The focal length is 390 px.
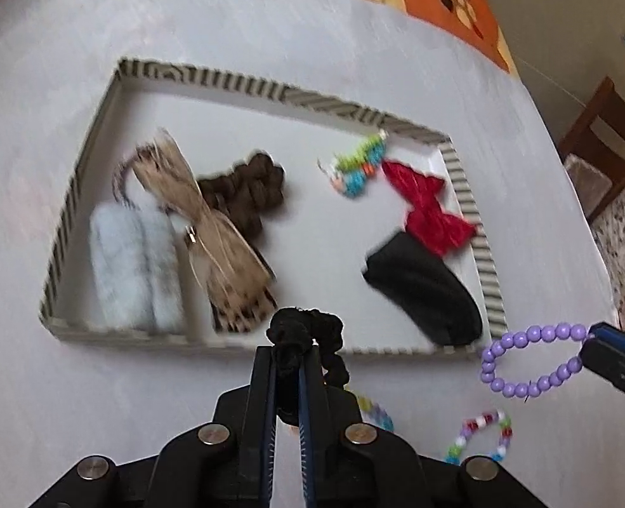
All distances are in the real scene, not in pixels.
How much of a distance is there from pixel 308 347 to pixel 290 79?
31.4cm

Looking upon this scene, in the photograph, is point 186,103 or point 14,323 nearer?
point 14,323

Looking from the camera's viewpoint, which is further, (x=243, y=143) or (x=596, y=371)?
(x=243, y=143)

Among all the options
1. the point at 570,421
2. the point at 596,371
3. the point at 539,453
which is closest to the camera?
the point at 596,371

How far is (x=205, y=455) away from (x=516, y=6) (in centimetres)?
98.2

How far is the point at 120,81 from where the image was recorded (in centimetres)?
27.5

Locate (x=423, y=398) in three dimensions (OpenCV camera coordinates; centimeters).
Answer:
(8.5, 10.9, 27.5)

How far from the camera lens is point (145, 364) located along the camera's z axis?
21.1cm

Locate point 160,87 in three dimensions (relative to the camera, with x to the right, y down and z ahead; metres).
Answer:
(-0.131, -0.146, 0.301)

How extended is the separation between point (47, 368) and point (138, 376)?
58 millimetres

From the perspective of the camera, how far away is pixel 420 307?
0.945ft

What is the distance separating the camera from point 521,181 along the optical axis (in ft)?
1.570

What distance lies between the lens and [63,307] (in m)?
0.196

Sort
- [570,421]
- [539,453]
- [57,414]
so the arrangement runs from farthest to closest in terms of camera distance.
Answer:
[570,421], [539,453], [57,414]

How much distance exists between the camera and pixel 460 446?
262 mm

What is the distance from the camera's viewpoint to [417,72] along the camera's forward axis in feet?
1.404

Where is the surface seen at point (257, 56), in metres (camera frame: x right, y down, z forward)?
(-0.051, -0.194, 0.348)

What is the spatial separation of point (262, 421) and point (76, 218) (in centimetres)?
20.2

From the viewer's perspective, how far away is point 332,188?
1.088 feet

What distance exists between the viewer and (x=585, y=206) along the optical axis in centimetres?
100.7

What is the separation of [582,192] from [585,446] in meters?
0.896

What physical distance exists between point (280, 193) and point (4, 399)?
237 millimetres
